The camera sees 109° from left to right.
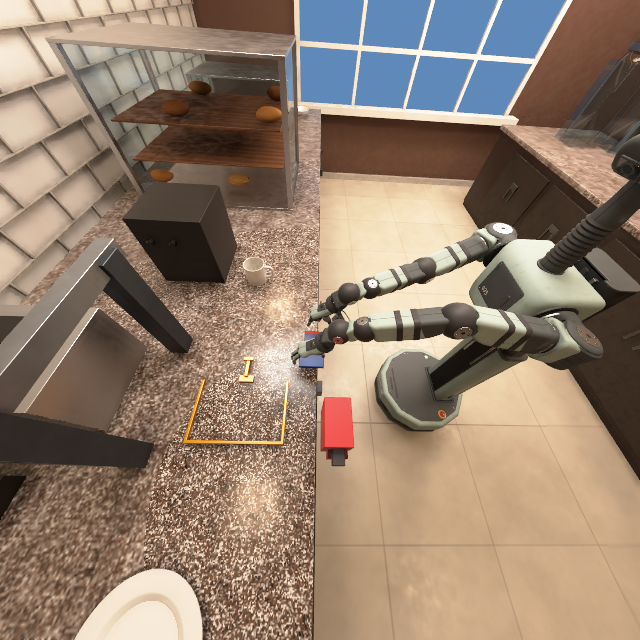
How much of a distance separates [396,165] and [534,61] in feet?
5.20

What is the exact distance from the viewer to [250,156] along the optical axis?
1277mm

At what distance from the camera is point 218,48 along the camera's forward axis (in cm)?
88.2

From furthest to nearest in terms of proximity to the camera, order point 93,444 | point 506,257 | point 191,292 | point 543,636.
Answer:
point 543,636 > point 191,292 > point 506,257 > point 93,444

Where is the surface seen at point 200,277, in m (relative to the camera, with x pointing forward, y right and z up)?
(0.997, -0.525, 0.187)

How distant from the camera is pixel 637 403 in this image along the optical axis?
1.43 m

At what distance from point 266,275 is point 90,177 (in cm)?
123.7

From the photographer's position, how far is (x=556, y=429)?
62.32 inches

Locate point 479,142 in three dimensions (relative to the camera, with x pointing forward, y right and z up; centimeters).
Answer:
(312.1, 219.3, 244.1)

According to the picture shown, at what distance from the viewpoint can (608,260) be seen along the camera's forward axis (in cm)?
65.6

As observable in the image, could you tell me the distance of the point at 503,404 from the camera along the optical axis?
1663mm

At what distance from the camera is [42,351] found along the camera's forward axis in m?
0.39

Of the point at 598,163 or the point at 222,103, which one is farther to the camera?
the point at 598,163

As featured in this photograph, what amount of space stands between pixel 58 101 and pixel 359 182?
319.0cm

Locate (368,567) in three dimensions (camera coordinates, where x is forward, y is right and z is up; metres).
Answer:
(1.159, 0.248, -1.264)

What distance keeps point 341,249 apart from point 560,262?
82.71 inches

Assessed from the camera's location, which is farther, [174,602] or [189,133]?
[189,133]

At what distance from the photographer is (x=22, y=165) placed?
98.5 cm

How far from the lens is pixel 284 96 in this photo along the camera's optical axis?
3.143ft

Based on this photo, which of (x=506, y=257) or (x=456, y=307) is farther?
(x=506, y=257)

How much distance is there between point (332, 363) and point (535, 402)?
60.13 inches

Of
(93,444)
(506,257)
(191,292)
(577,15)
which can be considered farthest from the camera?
(577,15)

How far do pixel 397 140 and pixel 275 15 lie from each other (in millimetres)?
1822
